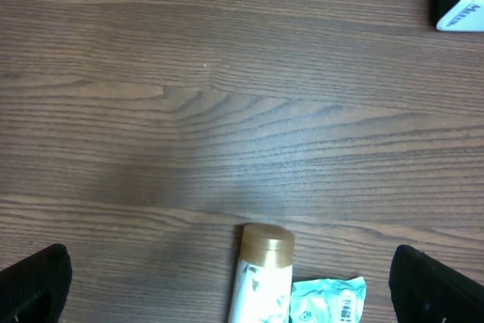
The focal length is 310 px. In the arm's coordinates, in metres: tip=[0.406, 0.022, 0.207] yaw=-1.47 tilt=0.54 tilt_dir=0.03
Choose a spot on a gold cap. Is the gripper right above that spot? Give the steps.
Gold cap: at (267, 241)
Where the gripper would land: (215, 206)
Offset right in the image ≈ 0.044 m
Offset up in the image ≈ -0.026 m
Image right, in the arm's axes = (cos(yaw), sin(yaw)) = (cos(-1.47), sin(-1.47)) = (0.101, -0.995)
Image up, in the arm's axes = (-sin(yaw), cos(yaw)) = (0.995, 0.101)
Move = offset right × image right + offset up × image up = 0.044 × (0.101, -0.995) + (-0.026) × (0.995, 0.101) = (-0.021, -0.046) m
Target = tip + move = (0.406, 0.022) + (-0.021, -0.046) = (0.385, -0.024) m
Length of the move = √((-0.021)² + (-0.046)²) = 0.051 m
Lined up (within 0.02 m)? 0.051 ≥ 0.02, so no
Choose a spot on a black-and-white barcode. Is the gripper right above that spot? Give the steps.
Black-and-white barcode: at (347, 309)
Where the gripper would land: (215, 206)
Offset right in the image ≈ 0.125 m
Offset up in the image ≈ -0.094 m
Image right, in the arm's axes = (cos(yaw), sin(yaw)) = (cos(-1.47), sin(-1.47)) = (0.101, -0.995)
Image up, in the arm's axes = (-sin(yaw), cos(yaw)) = (0.995, 0.101)
Move = offset right × image right + offset up × image up = 0.125 × (0.101, -0.995) + (-0.094) × (0.995, 0.101) = (-0.081, -0.134) m
Target = tip + move = (0.406, 0.022) + (-0.081, -0.134) = (0.325, -0.112) m
Length of the move = √((-0.081)² + (-0.134)²) = 0.157 m
Lined up (within 0.02 m)? 0.157 ≥ 0.02, so no
